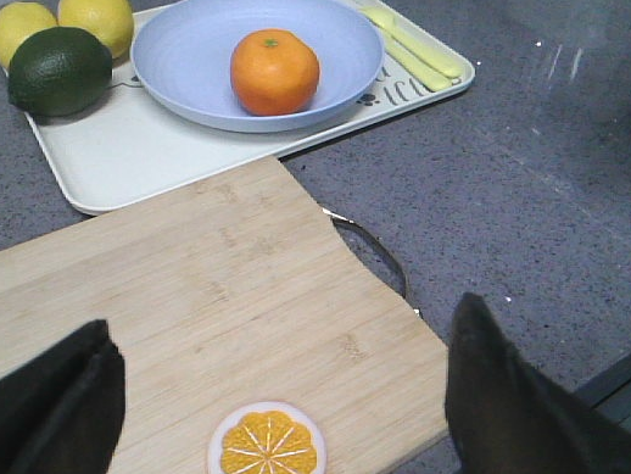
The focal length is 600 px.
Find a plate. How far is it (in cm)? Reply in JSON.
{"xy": [182, 49], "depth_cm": 58.5}
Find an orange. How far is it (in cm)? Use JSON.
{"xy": [274, 67], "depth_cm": 46.7}
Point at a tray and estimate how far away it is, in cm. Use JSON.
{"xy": [128, 151], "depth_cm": 48.1}
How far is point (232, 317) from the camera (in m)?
0.358
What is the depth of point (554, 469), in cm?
8.0
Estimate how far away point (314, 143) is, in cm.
48.3
